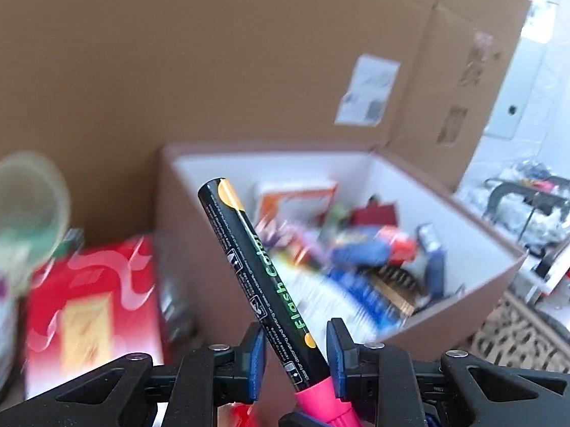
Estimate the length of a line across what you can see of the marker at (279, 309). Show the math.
Real size ≈ 1.5 cm
Endpoints: (258, 321), (294, 302)
Size in the image = sqrt((294 - 258)^2 + (321 - 302)^2) = 41 px
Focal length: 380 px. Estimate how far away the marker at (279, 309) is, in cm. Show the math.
Distance = focal length * real size / size in the image = 380 * 1.5 / 41 = 13.9 cm
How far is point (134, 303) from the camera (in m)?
0.239
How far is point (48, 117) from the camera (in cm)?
26.1
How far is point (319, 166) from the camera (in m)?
0.477
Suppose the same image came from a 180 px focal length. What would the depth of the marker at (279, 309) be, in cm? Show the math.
Distance = focal length * real size / size in the image = 180 * 1.5 / 41 = 6.6 cm
